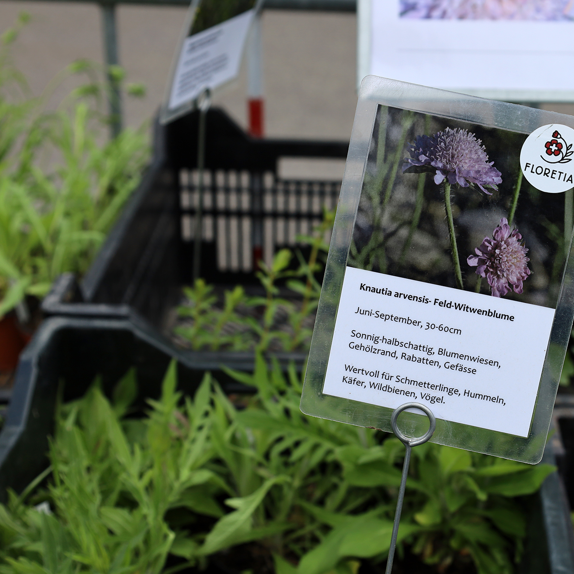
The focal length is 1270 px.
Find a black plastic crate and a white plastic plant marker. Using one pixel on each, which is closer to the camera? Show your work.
Black plastic crate: at (226, 224), depth: about 111.7 cm
White plastic plant marker: at (452, 269), depth: about 61.2 cm
Depths: 61.2 < 111.7
Closer: white plastic plant marker
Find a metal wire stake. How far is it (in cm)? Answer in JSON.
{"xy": [200, 179], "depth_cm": 101.5}
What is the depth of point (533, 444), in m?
0.625
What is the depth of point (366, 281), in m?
0.615
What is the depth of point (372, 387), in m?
0.621
